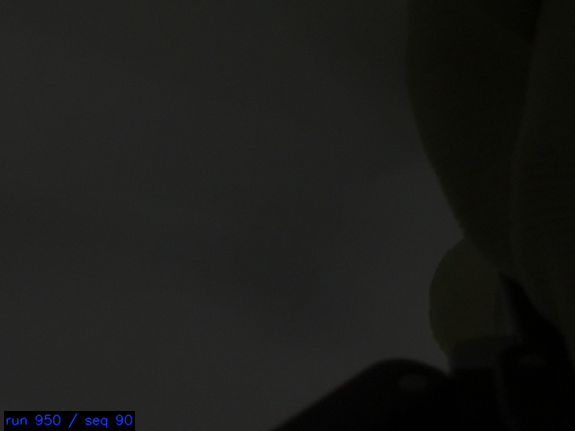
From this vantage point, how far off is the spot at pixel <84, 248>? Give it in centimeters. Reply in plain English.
From where the picture was taken, the spot at pixel <84, 248> is about 29cm away.
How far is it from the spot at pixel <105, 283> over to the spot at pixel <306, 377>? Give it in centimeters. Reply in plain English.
The estimated distance from the spot at pixel <306, 377> to the spot at pixel <105, 283> is 9cm.
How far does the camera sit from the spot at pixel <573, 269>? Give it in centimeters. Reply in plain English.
The spot at pixel <573, 269> sits 12cm from the camera.
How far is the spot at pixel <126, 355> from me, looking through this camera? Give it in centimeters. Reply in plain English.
The camera sees the spot at pixel <126, 355> at a depth of 32cm.
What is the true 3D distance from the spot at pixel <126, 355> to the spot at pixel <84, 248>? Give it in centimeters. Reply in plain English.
The spot at pixel <126, 355> and the spot at pixel <84, 248> are 5cm apart.
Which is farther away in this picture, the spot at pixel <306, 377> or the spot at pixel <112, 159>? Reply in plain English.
Between the spot at pixel <306, 377> and the spot at pixel <112, 159>, the greater distance from the camera belongs to the spot at pixel <306, 377>.
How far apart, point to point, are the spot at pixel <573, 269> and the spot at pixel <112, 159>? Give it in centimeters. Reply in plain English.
The vector from the spot at pixel <573, 269> to the spot at pixel <112, 159> has a length of 17cm.
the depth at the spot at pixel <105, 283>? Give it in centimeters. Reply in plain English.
The estimated depth of the spot at pixel <105, 283> from the camera is 30cm.
